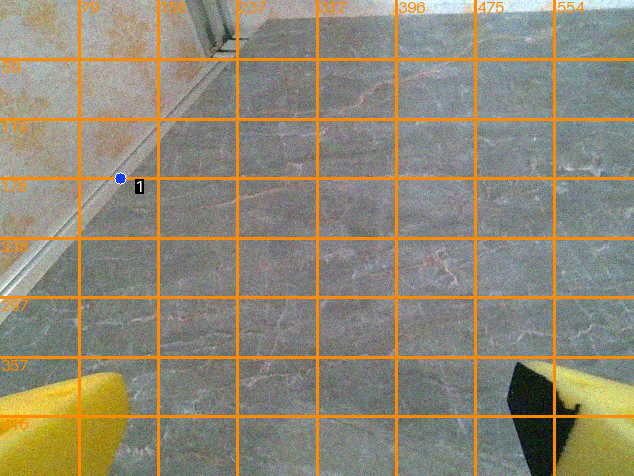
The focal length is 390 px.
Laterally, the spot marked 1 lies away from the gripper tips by 146 mm left.
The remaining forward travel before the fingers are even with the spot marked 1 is 205 mm.
